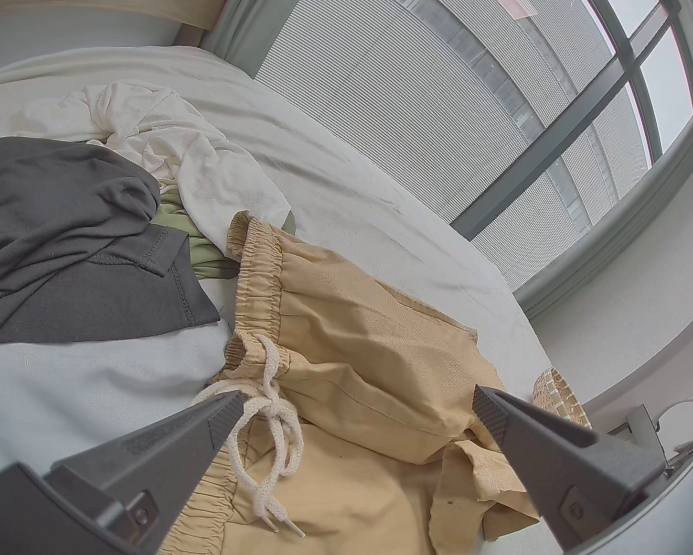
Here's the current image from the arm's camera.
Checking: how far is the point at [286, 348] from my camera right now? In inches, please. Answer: Around 6.2 inches
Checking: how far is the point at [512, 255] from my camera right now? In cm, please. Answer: Around 153.0 centimetres
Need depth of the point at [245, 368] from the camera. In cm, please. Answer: Around 12.9 centimetres
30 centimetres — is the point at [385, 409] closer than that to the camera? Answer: Yep
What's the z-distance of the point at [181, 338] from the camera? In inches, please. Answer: Around 5.3 inches
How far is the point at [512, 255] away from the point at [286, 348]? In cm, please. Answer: Around 183.8 centimetres
